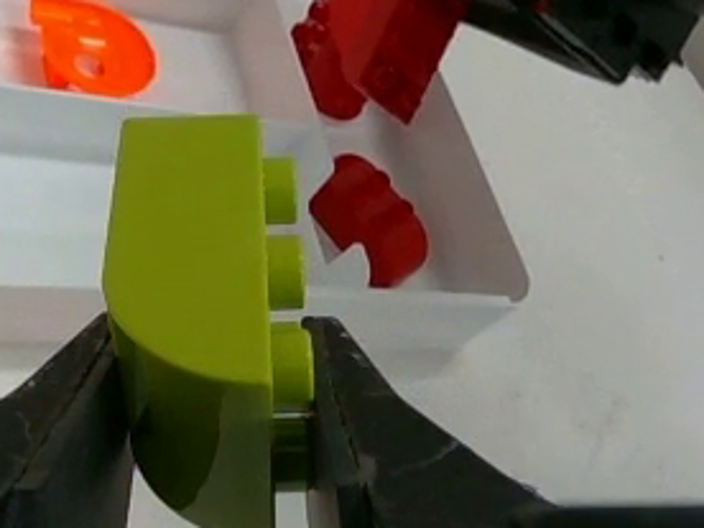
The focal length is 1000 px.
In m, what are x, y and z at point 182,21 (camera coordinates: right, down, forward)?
(-0.075, -0.107, 0.433)

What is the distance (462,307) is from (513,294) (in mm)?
37

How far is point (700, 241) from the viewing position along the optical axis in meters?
0.611

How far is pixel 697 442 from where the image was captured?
50.0 cm

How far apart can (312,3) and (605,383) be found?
0.740 feet

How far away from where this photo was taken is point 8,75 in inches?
14.38

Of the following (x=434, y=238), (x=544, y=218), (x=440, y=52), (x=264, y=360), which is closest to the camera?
(x=264, y=360)

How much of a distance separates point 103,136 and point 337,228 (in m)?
0.106

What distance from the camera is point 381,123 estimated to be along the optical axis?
1.585 feet

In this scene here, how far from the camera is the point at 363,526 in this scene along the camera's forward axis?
0.077m

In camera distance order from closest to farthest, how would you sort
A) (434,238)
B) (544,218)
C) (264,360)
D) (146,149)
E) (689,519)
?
1. (689,519)
2. (264,360)
3. (146,149)
4. (434,238)
5. (544,218)

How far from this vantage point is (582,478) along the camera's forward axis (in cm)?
43.8

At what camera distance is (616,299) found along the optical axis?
1.726ft

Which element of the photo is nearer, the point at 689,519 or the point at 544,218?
the point at 689,519

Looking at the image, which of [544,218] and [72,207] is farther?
[544,218]

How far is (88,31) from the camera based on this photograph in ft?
1.235

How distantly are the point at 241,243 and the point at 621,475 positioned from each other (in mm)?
372

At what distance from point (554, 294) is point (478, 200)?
84 millimetres

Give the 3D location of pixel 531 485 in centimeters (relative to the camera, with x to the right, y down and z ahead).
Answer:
(7.3, 9.0, 41.8)

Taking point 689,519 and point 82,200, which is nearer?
point 689,519

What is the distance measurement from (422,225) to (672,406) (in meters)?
0.157

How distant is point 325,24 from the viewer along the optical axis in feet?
1.488

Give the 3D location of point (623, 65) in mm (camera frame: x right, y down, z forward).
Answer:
(93, -69, 348)
